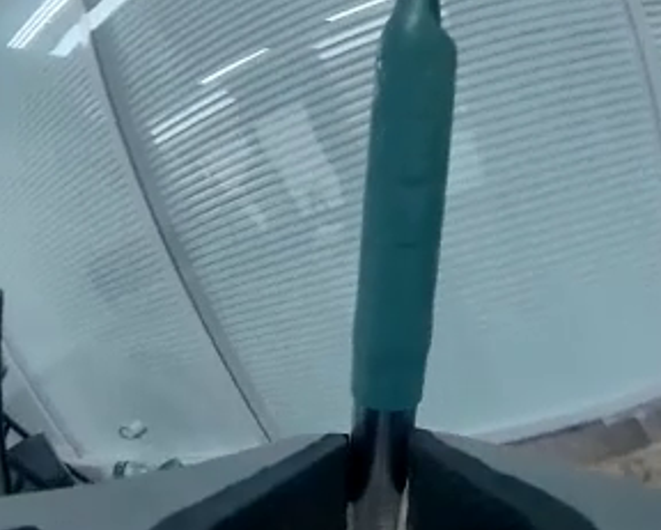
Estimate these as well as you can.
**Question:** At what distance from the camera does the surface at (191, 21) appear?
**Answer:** 65.2 centimeters

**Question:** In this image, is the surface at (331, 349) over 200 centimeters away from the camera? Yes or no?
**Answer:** no

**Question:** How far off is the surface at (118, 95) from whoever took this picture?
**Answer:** 74.4 centimeters

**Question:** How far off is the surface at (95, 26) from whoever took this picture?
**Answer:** 70.1 centimeters

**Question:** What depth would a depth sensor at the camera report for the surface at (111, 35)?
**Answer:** 70.1 centimeters

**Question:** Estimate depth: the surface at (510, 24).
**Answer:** 50.7 centimeters

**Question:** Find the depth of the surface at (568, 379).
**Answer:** 68.5 centimeters

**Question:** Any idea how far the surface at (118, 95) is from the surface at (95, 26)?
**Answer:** 20.6 centimeters

